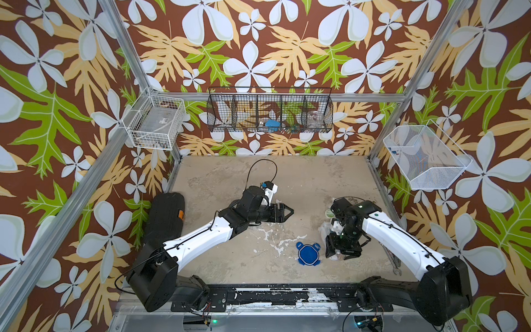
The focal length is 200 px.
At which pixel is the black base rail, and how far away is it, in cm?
(341, 298), 76.0 cm
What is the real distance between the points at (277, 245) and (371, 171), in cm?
73.6
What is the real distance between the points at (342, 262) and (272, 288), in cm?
31.4
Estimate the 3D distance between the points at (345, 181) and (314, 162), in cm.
20.3
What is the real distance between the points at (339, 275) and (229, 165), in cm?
78.9
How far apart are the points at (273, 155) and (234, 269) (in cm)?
70.8
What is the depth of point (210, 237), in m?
0.520
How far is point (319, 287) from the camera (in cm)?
78.7
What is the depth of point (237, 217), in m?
0.606
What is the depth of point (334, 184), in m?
1.104
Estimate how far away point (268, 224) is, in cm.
95.5
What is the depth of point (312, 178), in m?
1.127
